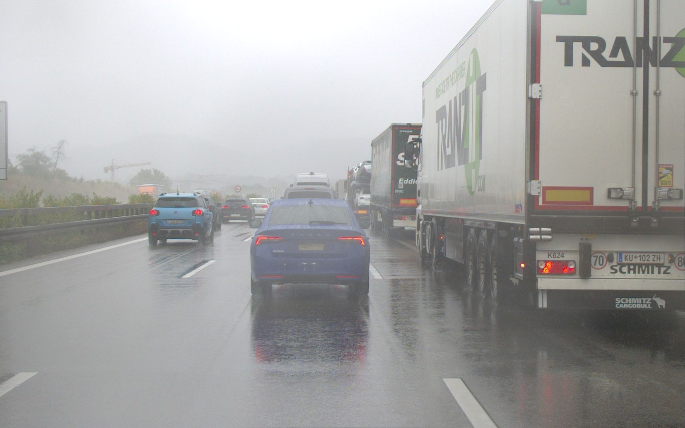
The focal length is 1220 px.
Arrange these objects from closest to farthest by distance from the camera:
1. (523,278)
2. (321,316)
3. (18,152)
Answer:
(523,278)
(321,316)
(18,152)

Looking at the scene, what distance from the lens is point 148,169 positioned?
31.4 m

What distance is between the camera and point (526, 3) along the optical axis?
13.2 metres

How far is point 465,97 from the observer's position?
13.2 meters

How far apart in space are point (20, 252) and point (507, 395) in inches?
804

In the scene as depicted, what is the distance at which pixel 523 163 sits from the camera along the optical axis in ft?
43.4

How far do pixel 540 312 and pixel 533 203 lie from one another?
1172 mm

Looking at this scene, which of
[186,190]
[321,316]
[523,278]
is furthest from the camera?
[186,190]

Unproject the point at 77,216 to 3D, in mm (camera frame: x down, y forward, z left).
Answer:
(170, 31276, 6714)

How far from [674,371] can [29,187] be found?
54.6 ft

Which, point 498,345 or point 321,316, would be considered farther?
point 321,316

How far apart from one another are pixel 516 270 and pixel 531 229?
0.47 meters

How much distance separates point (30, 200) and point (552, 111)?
871 inches

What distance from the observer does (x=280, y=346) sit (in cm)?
1699

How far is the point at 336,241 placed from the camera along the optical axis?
17086mm

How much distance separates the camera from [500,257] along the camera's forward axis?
13270mm

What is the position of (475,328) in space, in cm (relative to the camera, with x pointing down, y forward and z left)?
(128, 1323, -146)

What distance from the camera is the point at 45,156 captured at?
102 ft

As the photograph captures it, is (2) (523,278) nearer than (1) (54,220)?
Yes

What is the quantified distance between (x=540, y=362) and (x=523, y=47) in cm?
337

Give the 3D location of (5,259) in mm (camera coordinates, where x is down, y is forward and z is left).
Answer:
(1071, 26710, 7310)

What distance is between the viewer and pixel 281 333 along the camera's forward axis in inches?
671

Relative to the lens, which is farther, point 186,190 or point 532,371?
point 186,190
